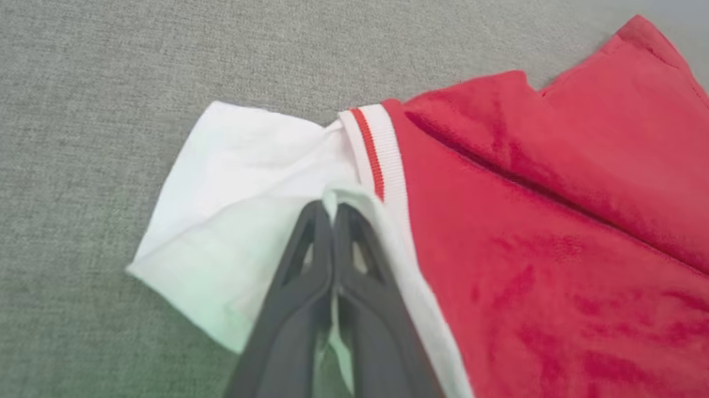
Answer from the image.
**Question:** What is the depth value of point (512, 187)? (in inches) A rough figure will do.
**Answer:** Approx. 7 inches.

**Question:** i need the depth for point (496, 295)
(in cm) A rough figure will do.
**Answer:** Approx. 16 centimetres.

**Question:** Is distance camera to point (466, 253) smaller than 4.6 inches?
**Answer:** No.

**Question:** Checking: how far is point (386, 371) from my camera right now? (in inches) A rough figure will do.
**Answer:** Approx. 3 inches.

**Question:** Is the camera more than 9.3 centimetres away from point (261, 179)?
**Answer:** Yes.

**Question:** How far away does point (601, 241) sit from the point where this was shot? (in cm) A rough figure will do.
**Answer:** Approx. 18 centimetres.

